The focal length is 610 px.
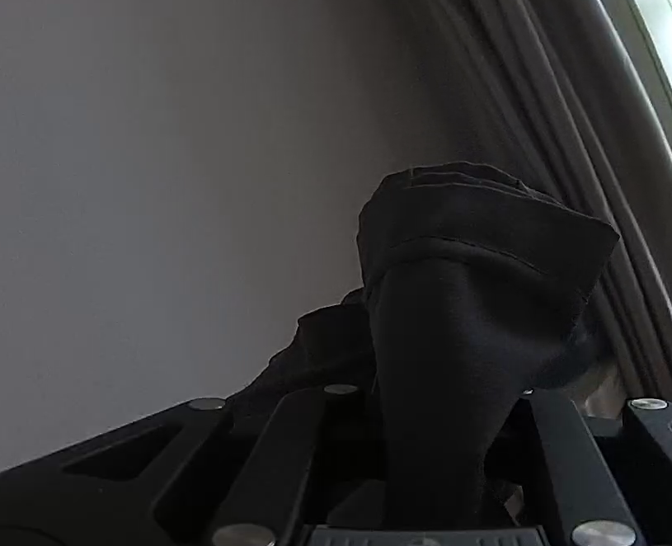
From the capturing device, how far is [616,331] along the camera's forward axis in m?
1.155

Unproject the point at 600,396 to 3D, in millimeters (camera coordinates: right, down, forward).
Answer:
(519, 256, 1134)

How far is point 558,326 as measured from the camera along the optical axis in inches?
3.94

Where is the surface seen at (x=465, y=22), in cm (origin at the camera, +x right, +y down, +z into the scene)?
(24.3, -48.4, 110.3)

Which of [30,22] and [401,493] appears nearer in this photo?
[401,493]

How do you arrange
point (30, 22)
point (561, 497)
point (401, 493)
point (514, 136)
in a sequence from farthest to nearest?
point (514, 136), point (30, 22), point (401, 493), point (561, 497)

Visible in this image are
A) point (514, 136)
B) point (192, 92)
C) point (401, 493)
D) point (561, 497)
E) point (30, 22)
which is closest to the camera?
point (561, 497)

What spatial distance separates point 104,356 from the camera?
821 millimetres

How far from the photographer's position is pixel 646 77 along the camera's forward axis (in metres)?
1.147

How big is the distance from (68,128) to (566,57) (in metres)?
0.889

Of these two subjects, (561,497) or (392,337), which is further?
(392,337)

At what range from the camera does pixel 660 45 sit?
1.243 meters

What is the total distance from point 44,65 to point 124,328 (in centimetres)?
39.6

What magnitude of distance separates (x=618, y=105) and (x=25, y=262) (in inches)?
41.51

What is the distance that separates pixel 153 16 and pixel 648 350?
1.126 metres

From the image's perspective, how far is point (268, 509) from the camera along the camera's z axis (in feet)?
0.225

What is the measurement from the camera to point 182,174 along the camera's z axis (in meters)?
0.935

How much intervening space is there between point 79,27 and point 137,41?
0.101m

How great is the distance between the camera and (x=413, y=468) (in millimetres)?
87

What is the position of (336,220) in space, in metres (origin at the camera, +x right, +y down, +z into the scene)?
(0.000, -0.094, 1.115)

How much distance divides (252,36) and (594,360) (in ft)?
3.037

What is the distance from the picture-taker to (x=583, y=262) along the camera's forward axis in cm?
10.1
